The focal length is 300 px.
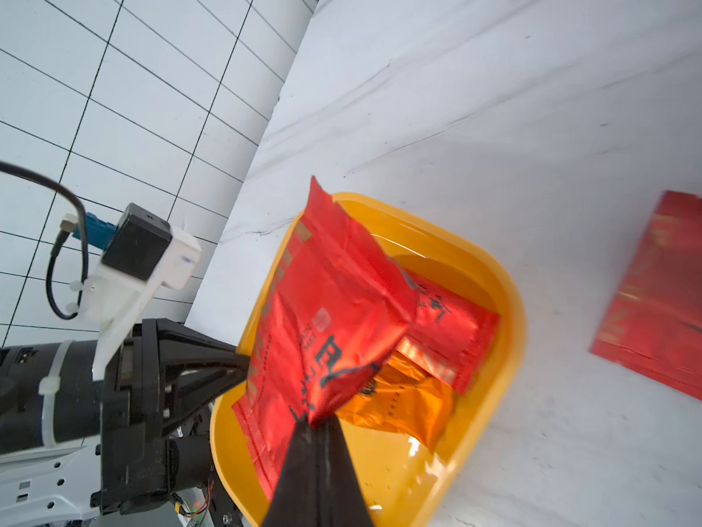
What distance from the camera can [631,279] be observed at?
0.215 m

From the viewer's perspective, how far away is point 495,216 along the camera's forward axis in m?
0.281

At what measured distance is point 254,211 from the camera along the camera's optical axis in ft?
1.769

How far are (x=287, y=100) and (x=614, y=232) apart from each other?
0.538 meters

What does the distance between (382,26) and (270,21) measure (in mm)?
270

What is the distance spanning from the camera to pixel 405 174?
1.156ft

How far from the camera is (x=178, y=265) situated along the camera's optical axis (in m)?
0.161

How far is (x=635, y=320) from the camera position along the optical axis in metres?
0.209

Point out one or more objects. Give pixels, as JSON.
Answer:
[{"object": "red tea bag", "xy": [327, 309]}, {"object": "loose red sachet", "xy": [682, 297]}]

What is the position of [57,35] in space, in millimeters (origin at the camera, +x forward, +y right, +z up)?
(389, -432, 313)

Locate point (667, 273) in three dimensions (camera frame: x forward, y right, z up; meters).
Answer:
(0.202, 0.191, -0.006)

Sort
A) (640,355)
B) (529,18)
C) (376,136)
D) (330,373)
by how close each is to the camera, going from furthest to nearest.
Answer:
(376,136), (529,18), (640,355), (330,373)

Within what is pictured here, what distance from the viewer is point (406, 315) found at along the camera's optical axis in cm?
8.1

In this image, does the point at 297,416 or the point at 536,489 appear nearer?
the point at 297,416

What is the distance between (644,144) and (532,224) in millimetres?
81

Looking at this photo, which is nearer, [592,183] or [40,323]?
[592,183]

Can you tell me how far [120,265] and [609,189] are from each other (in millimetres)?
328

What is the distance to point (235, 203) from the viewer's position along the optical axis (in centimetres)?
59.2
